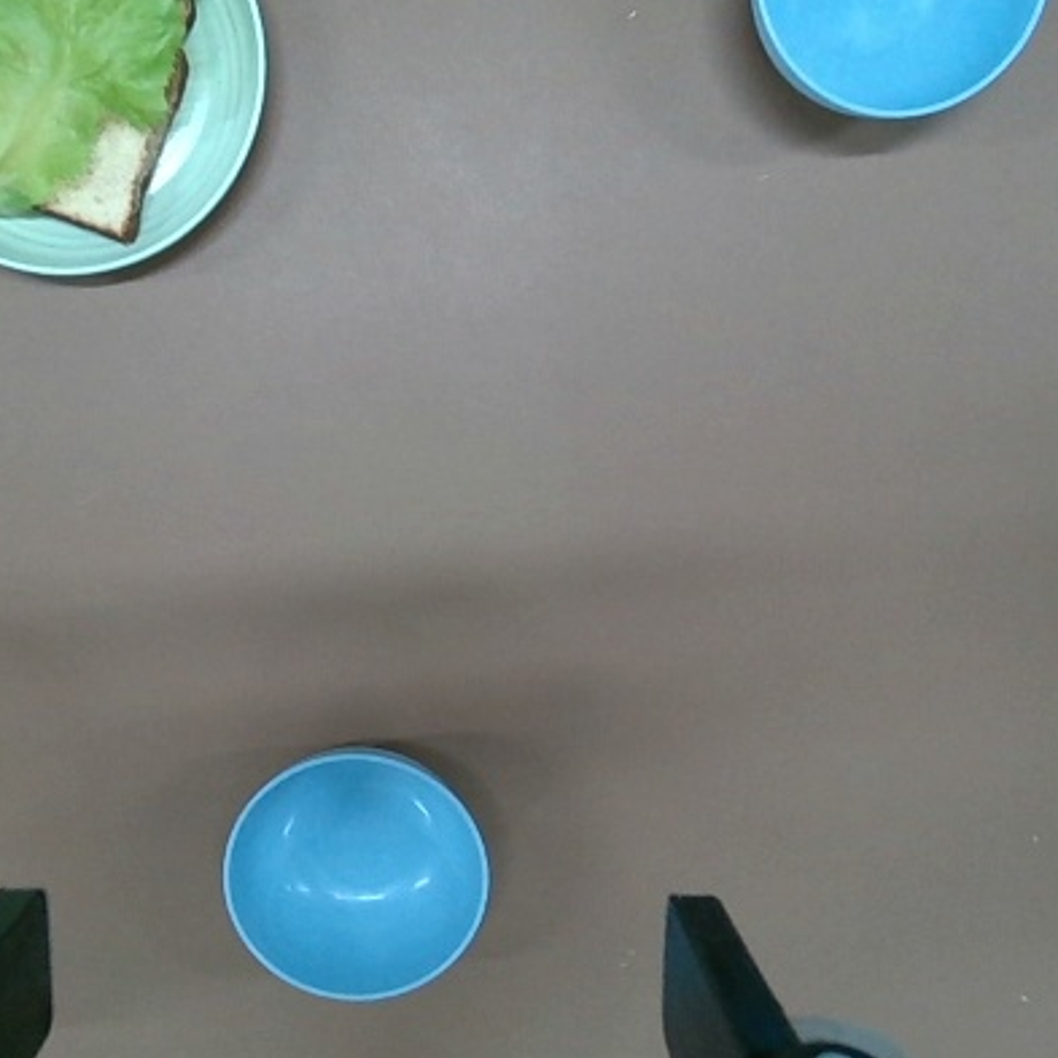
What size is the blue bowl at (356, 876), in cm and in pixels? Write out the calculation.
Real size ≈ 13.0 cm
Opposite edges: (265, 786), (446, 967)
Size in pixels = √((446 - 265)² + (967 - 786)²) = 256 px
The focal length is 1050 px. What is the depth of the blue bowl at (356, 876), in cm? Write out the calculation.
Distance from the camera = focal length × real size / size in pixels = 1050 × 13.0 / 256 = 53.3 cm
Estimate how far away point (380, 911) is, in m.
0.57
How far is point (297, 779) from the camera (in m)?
0.55
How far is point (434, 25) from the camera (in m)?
0.51
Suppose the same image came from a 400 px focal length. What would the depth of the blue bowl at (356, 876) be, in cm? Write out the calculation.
Distance from the camera = focal length × real size / size in pixels = 400 × 13.0 / 256 = 20.3 cm
